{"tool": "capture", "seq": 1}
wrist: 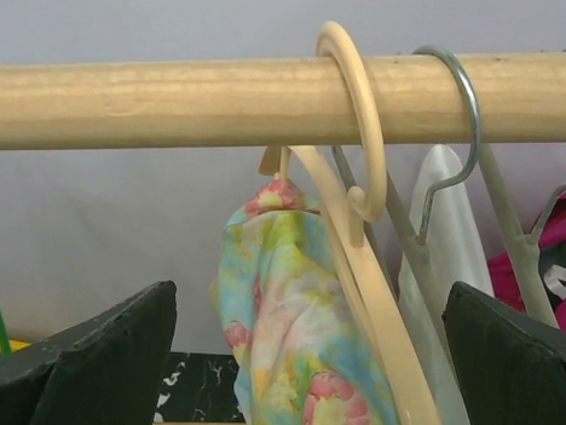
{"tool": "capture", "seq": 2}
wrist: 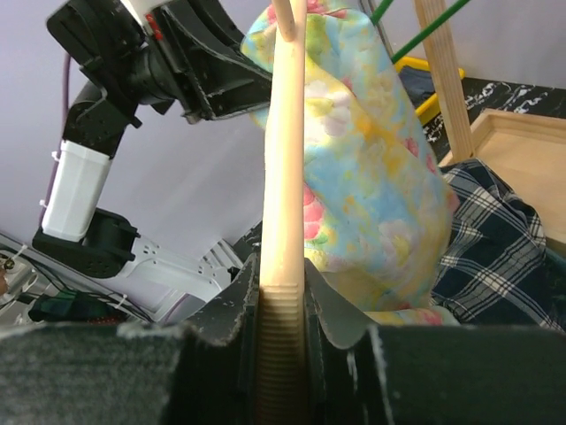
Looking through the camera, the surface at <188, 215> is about 36.6 inches away.
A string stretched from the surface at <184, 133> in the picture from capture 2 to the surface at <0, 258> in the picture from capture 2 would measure 18.4 inches.
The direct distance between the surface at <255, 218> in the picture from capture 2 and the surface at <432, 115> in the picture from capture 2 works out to 21.9 inches.
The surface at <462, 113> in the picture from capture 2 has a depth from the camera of 24.8 inches.
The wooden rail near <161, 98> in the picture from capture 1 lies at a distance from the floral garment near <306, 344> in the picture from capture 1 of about 6.7 inches.
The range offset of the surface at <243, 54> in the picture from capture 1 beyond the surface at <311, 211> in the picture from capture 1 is 2.1 inches.
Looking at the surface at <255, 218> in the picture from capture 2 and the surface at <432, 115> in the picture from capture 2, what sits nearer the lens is the surface at <432, 115> in the picture from capture 2.
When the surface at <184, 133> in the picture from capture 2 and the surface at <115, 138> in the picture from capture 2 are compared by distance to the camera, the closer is the surface at <115, 138> in the picture from capture 2.
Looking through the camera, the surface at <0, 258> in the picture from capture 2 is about 28.2 inches away.
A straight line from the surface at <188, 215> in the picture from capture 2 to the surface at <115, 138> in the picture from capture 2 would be 21.3 inches long.
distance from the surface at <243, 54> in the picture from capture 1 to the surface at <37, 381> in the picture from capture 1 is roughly 13.9 inches
